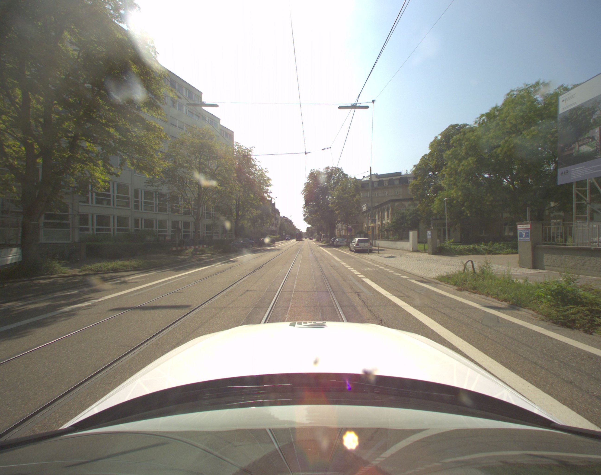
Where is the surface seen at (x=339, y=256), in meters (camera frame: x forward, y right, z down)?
(17.84, 2.78, 1.56)

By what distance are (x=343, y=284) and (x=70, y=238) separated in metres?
21.1

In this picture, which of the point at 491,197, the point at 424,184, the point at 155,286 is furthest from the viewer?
the point at 424,184

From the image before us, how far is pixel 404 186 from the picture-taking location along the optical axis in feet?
211

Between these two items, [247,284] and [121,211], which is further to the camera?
[121,211]

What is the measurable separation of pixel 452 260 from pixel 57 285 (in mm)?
18119

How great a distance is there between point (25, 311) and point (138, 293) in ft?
6.50

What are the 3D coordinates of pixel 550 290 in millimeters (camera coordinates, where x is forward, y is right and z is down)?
(4560, 4979, 1087)

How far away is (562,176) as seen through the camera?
8.85 m

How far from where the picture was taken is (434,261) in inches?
518

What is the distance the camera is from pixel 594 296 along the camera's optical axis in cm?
411

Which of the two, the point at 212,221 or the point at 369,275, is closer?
the point at 369,275

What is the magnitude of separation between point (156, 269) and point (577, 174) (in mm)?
18508

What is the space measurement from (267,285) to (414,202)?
126 ft

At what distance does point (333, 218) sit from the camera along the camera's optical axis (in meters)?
44.8

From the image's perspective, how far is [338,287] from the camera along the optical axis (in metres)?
6.74

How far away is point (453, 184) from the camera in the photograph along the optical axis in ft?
73.2

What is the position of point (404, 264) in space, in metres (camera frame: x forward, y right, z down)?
(12.81, 5.66, 1.59)

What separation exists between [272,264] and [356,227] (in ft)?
200

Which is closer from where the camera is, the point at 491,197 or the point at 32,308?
the point at 32,308

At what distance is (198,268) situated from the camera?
11.3 meters

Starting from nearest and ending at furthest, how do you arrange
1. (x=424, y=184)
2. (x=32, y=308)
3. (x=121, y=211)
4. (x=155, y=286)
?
(x=32, y=308) < (x=155, y=286) < (x=121, y=211) < (x=424, y=184)

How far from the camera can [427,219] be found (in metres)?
36.2
